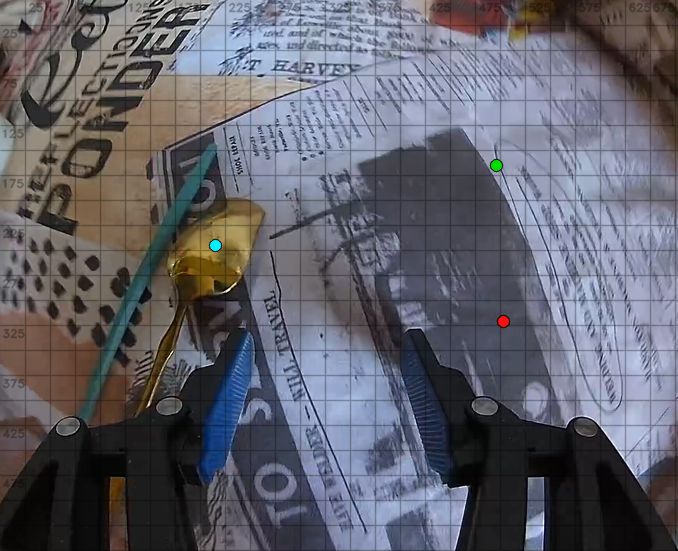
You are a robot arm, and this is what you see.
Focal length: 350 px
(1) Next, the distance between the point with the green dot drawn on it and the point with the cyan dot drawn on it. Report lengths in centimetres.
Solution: 12.7
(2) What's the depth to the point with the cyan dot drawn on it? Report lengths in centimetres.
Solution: 13.6
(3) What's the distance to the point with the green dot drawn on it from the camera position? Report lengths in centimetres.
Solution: 14.3
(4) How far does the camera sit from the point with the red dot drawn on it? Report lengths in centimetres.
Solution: 12.6
